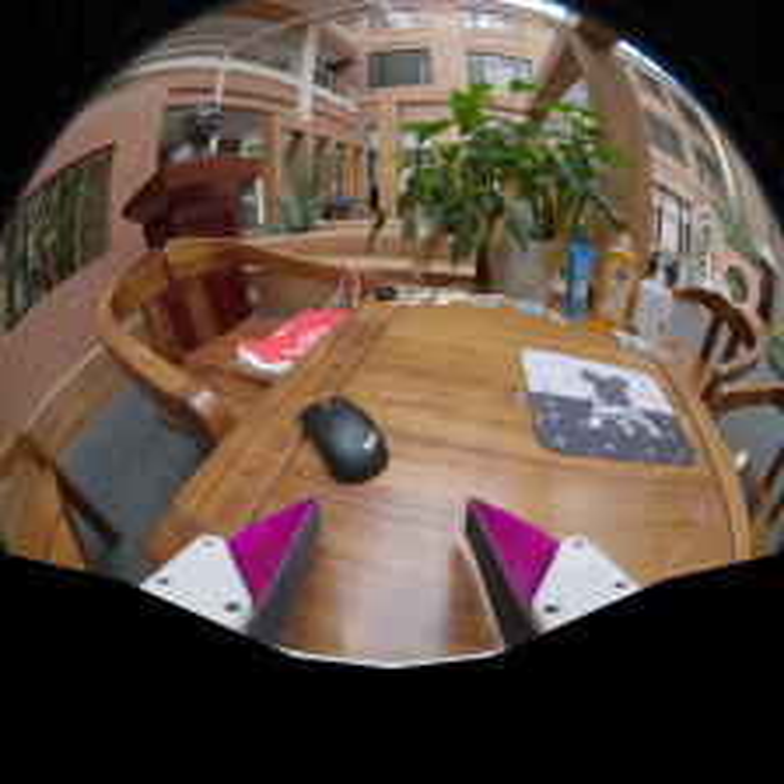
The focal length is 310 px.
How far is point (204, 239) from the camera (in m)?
0.749
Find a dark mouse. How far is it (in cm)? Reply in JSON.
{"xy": [348, 442], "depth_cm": 24.8}
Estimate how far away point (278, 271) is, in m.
0.862
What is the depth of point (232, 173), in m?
1.039
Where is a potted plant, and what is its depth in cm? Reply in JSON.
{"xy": [526, 190], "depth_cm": 83.4}
